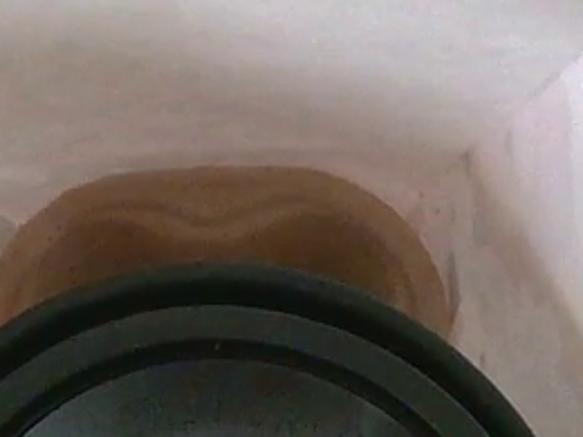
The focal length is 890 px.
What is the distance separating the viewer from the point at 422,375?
0.08m

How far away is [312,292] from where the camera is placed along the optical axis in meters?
0.08

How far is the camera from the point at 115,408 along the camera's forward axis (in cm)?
7.7

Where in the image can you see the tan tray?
(216, 229)

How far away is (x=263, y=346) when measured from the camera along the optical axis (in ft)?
0.26

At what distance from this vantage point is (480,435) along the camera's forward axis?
0.08 m

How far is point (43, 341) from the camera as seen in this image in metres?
0.08

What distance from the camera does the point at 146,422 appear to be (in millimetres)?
77

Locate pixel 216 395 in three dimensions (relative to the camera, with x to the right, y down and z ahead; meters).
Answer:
(-0.007, 0.016, 0.078)

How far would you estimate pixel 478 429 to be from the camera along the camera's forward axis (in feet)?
0.26

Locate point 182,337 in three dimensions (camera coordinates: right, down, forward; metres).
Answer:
(-0.010, 0.011, 0.078)
